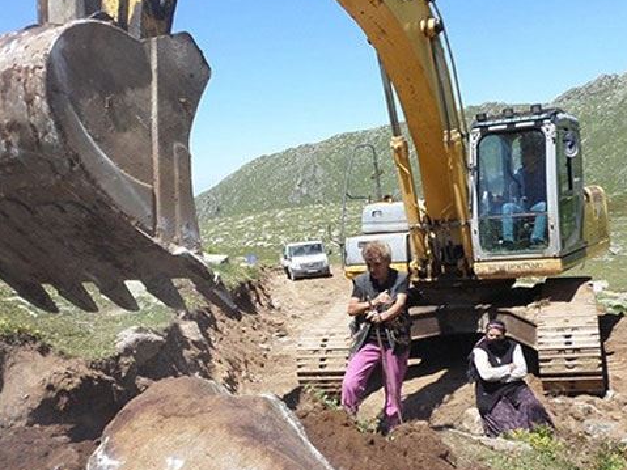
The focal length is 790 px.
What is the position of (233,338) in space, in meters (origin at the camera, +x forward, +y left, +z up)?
(11.95, 1.19, -1.55)

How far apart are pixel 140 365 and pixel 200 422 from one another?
4.75 meters

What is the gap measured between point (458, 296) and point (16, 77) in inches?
268

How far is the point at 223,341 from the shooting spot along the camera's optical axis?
37.2ft

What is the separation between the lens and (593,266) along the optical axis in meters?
20.8

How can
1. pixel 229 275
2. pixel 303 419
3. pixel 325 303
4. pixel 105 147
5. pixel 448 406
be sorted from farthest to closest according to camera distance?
pixel 325 303
pixel 229 275
pixel 448 406
pixel 303 419
pixel 105 147

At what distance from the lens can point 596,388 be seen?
7.71 metres

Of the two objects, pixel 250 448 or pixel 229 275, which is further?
pixel 229 275

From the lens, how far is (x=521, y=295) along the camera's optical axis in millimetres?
9633

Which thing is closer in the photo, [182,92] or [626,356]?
[182,92]

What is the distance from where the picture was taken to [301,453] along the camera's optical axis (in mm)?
3398

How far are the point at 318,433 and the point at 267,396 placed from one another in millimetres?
996

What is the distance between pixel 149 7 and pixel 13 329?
3.76 m

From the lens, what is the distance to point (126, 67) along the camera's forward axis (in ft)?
13.5

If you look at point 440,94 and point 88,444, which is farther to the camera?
point 440,94

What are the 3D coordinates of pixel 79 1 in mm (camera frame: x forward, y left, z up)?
(4271, 1234, 1231)

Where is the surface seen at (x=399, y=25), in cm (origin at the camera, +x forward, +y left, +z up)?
(748, -82, 199)

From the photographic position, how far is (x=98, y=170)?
3846 mm

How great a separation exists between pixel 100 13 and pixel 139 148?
2.38 ft

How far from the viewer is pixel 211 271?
4266mm

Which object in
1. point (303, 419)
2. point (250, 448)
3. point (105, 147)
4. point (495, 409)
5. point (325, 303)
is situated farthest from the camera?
point (325, 303)

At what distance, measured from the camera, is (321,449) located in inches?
175

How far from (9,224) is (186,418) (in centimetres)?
160
